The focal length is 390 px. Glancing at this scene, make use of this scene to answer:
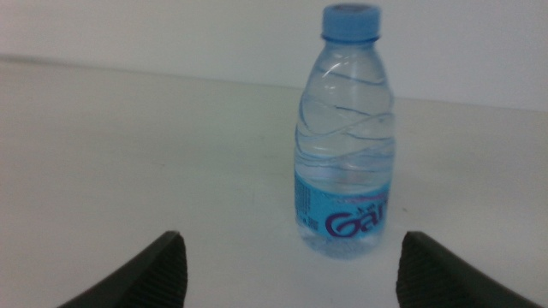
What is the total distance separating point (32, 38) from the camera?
636 millimetres

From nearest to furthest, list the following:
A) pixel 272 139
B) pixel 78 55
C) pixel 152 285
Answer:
pixel 152 285, pixel 272 139, pixel 78 55

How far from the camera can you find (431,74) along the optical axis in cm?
48.2

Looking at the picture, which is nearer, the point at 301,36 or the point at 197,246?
the point at 197,246

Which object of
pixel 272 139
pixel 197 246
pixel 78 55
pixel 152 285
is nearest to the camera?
pixel 152 285

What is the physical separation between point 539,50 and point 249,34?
34.5 cm

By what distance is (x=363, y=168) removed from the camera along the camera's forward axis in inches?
9.37

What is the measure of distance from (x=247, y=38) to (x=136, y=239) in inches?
12.71

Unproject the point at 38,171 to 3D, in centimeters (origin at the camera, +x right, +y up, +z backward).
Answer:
(-23.2, -1.7, -38.6)

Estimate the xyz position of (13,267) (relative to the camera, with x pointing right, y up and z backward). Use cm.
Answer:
(-19.1, -8.3, -28.4)

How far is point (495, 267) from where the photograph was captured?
0.277m

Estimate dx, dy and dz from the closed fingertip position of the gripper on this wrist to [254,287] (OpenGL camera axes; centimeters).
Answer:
(-2.0, -6.0, -14.9)

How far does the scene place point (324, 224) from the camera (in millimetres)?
263

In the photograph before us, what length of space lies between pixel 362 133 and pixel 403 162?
0.591ft

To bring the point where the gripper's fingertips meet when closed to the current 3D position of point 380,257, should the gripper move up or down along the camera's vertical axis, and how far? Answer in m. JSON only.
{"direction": "down", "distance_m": 0.045}

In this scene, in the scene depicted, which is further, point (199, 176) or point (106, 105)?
point (106, 105)

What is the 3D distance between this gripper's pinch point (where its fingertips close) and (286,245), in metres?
0.185

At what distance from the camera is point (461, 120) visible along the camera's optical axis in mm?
462

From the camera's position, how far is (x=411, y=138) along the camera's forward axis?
1.414ft

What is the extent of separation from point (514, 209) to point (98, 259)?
337mm

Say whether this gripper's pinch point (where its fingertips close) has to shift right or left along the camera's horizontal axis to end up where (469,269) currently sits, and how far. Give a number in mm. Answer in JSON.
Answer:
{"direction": "right", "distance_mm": 39}

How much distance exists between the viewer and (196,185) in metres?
0.365

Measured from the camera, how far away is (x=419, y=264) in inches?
4.03

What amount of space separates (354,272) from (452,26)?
0.323 m

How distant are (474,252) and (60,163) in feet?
1.271

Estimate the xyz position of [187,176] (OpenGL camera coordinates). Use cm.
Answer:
(-8.4, -2.2, -37.6)

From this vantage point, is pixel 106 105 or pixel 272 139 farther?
pixel 106 105
